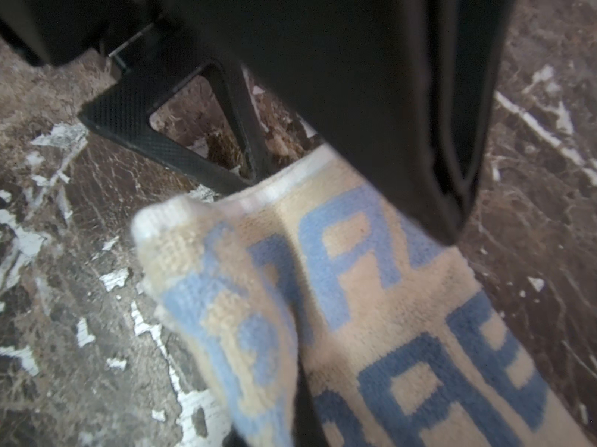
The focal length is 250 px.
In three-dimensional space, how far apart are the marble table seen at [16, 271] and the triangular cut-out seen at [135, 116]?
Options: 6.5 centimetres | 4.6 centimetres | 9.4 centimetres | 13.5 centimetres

9.4 centimetres

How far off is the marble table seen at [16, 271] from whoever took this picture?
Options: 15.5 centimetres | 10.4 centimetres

10.4 centimetres

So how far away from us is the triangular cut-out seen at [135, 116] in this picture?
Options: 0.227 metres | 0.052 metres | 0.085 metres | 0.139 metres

0.085 metres

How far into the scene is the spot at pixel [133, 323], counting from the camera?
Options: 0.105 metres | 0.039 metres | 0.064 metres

0.105 metres

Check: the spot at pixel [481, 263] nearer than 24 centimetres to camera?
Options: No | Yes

Yes

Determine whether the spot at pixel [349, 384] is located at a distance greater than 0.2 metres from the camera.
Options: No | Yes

No

